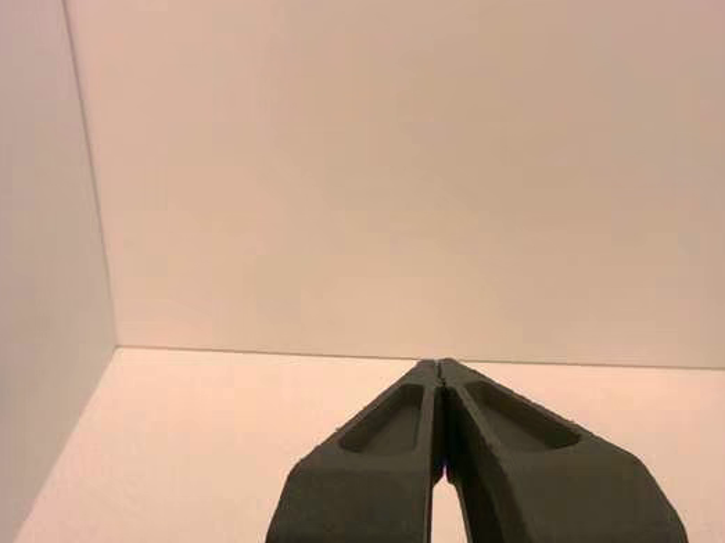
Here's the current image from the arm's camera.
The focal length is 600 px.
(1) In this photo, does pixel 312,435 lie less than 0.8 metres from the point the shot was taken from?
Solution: Yes.
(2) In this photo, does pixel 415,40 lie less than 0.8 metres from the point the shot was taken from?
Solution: Yes.
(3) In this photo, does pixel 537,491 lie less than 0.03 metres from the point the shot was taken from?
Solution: No.
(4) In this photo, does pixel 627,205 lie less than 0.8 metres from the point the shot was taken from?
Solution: Yes.
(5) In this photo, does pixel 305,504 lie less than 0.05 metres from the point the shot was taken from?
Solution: No.
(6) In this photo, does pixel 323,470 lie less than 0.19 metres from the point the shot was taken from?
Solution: Yes.
